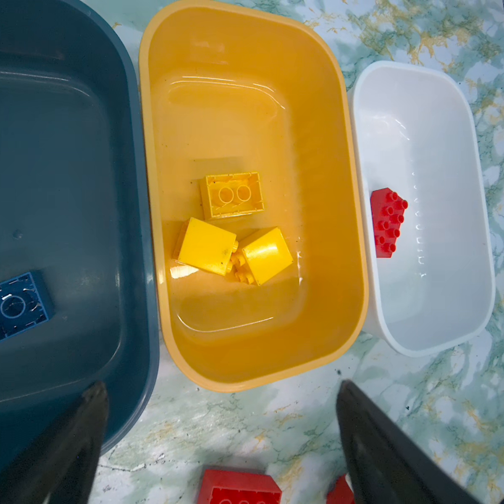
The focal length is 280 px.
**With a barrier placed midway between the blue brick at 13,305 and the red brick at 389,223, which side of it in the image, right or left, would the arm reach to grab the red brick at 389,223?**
Right

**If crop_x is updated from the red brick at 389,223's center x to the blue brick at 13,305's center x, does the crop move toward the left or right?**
Left

